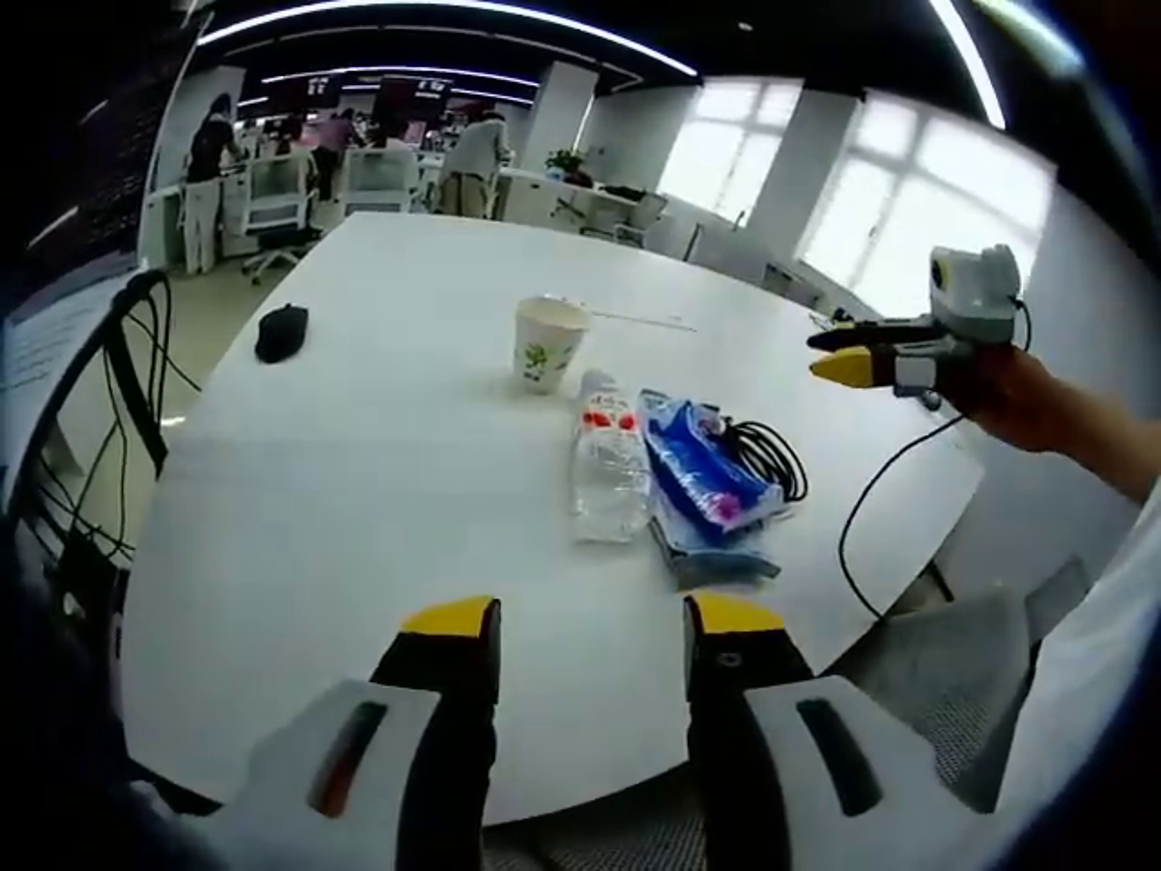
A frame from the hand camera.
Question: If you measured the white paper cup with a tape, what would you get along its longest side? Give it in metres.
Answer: About 0.093 meters

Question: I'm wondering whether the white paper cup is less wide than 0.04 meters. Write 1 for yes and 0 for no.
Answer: 0

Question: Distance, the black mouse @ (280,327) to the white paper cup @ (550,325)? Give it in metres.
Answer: About 0.295 meters

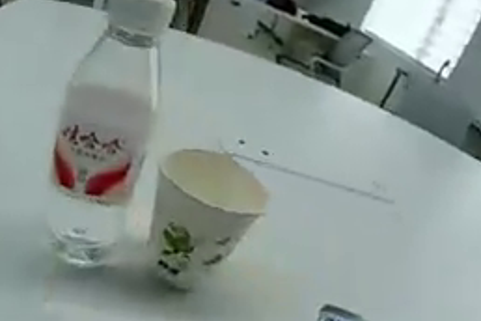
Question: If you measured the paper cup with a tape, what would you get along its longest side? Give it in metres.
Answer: About 0.090 meters

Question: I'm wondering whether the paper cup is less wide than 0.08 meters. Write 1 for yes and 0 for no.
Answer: 1

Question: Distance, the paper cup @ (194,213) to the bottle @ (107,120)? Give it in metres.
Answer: About 0.075 meters

